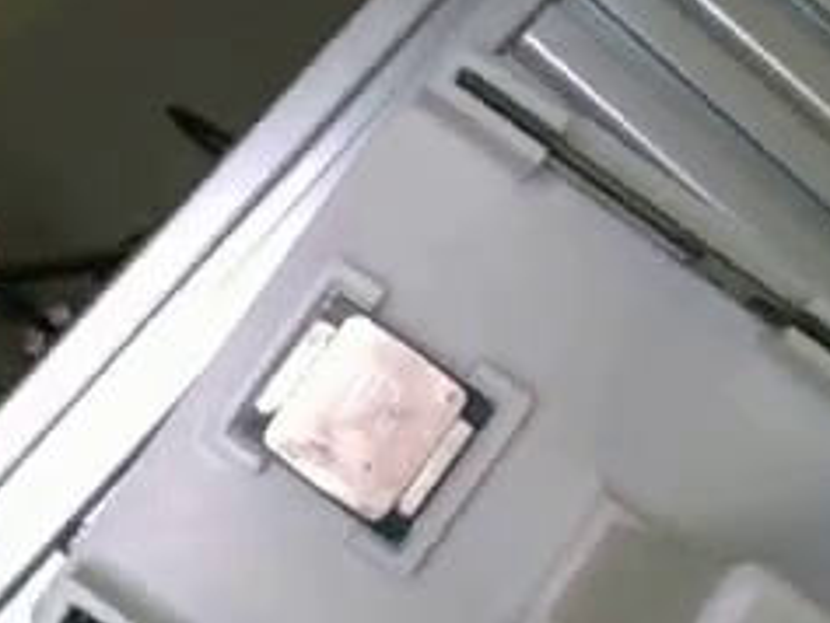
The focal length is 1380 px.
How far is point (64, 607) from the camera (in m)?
0.340
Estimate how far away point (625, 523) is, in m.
0.354
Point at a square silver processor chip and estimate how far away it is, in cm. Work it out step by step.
Pixel: (369, 418)
Opposite edges: (287, 361), (440, 473)
Span in the image = √((440 − 287)² + (473 − 361)²) = 190 px
Real span ≈ 4.8 cm
Distance = focal length × real span ÷ span in the image = 1380 × 4.8 ÷ 190 = 34.9 cm
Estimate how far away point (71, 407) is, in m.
0.375
